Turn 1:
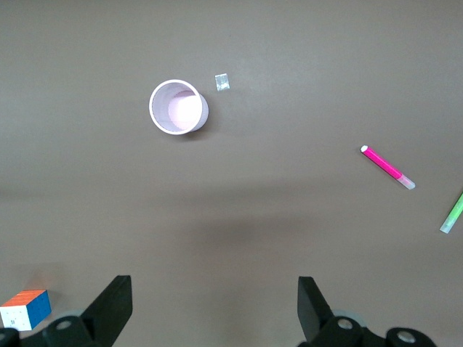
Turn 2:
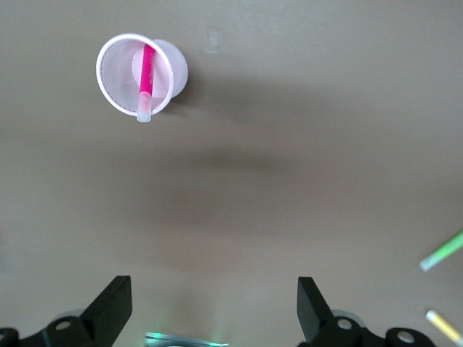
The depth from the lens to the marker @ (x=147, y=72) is 0.353 m.
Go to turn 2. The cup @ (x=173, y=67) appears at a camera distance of 0.346 m.
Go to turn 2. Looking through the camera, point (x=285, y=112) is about 0.425 m away.
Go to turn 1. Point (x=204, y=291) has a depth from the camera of 0.636 m.
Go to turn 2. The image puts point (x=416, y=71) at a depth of 0.388 m.
